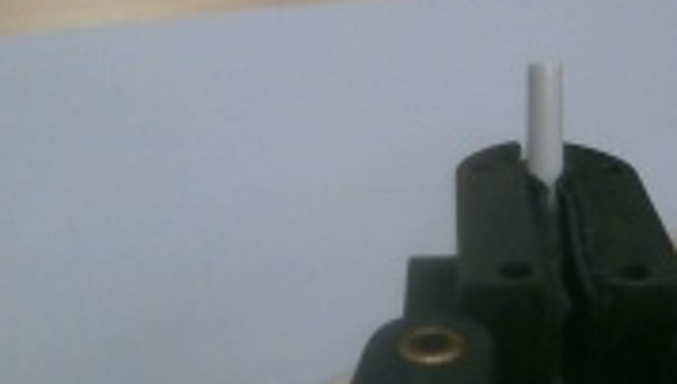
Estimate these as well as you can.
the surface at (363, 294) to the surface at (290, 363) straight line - 4.3 cm.
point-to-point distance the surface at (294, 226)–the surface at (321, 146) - 5.4 cm.
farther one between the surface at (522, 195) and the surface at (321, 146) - The surface at (321, 146).
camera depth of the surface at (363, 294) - 31.8 cm.
